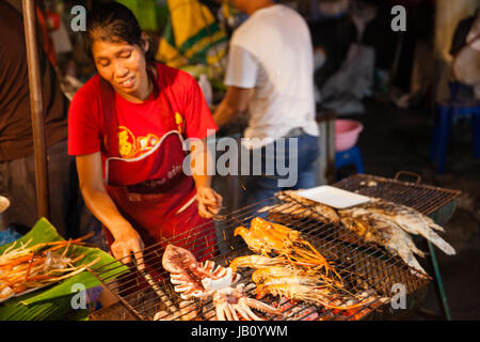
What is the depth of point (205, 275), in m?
1.941
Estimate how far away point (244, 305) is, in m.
1.733
